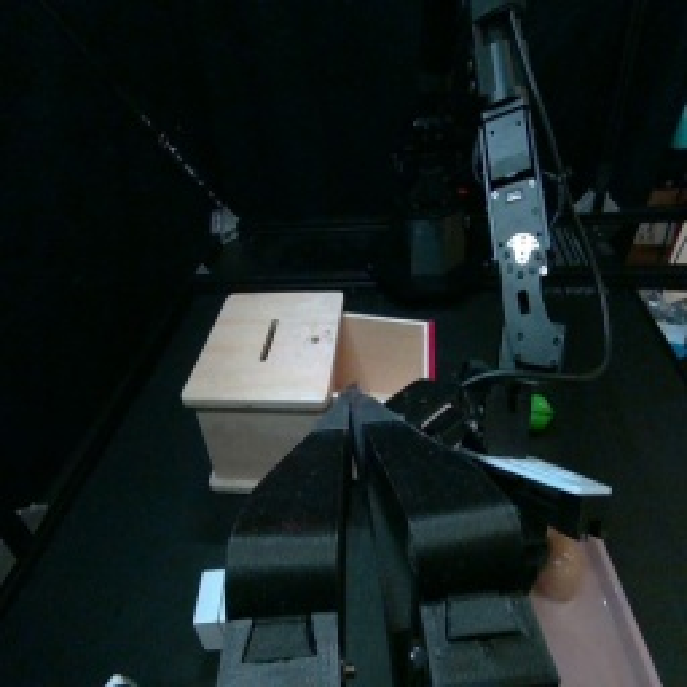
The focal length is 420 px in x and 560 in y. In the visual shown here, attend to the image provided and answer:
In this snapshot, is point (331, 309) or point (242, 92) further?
point (242, 92)

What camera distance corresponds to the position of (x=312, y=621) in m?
0.070

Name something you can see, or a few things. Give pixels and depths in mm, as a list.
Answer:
- table (140, 527): 479 mm

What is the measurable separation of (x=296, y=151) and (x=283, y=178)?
6.0 cm

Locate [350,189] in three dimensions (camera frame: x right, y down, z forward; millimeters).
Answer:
(12, -259, 924)

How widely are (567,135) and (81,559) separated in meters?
0.929

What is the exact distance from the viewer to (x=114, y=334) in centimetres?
64.8

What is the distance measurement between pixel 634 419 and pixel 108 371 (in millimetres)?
726

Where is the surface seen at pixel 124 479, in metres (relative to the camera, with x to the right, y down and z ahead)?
(-0.279, 0.126, 0.529)

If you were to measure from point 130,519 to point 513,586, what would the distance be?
51.6cm

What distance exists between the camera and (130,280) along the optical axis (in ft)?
2.246

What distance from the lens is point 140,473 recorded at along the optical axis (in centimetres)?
53.1

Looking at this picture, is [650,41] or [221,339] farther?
[650,41]

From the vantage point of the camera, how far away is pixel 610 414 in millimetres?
518

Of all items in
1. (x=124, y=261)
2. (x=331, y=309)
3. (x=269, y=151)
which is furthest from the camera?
(x=269, y=151)

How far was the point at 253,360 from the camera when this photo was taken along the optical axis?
46.2 cm

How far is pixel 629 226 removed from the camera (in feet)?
2.546

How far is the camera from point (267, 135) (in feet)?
2.932
